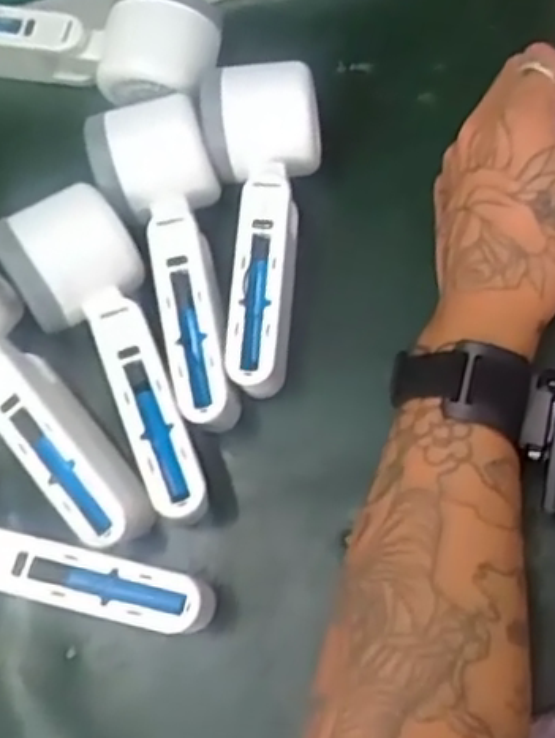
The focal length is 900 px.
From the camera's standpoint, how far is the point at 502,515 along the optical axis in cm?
36.0

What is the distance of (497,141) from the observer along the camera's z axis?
38.2cm

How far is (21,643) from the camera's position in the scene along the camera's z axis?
43.2cm

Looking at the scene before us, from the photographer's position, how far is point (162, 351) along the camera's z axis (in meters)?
0.42

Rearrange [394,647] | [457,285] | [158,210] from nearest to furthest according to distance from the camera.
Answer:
[394,647], [457,285], [158,210]

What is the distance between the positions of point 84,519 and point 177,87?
0.21 m

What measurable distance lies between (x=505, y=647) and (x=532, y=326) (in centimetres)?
13.1

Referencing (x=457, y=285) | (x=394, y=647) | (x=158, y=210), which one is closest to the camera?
(x=394, y=647)

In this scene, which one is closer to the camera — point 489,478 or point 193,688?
point 489,478

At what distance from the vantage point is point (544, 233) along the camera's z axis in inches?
14.78

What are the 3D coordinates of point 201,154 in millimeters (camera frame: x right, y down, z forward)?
(-37, -106, 438)

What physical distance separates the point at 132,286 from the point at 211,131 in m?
0.08

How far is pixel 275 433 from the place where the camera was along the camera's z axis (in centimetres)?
43.8

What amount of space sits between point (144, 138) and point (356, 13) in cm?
14.2

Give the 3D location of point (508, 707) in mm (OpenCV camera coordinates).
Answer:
(87, 125, 340)

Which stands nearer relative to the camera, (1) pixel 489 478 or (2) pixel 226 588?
(1) pixel 489 478

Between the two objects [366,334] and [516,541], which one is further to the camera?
[366,334]

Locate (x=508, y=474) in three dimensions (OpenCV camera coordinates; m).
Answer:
(0.095, 0.044, 0.367)

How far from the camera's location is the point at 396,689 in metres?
0.33

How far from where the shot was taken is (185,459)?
40.3cm

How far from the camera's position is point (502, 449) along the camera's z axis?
365 millimetres

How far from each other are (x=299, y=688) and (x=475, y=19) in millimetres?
353

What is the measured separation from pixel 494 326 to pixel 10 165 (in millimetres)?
339
